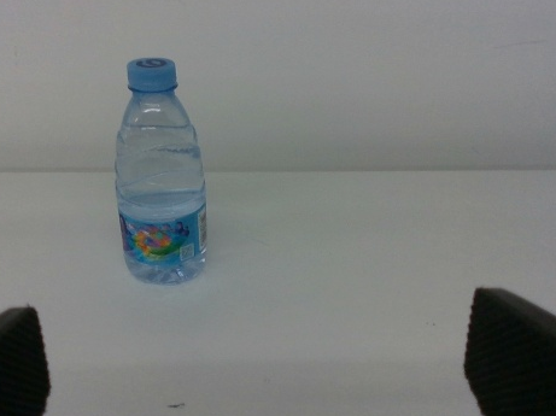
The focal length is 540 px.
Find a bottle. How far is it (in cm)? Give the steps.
Pixel: (158, 164)
Edges: (153, 57), (165, 284)
Apparent span = sqrt((165 - 153)^2 + (284 - 57)^2) = 227 px
Actual span: about 16.1 cm
Distance = focal length * actual span / apparent span = 540 * 16.1 / 227 = 38.3 cm
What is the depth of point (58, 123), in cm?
61.9
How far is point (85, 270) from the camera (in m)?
0.442
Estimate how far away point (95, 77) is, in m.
0.593
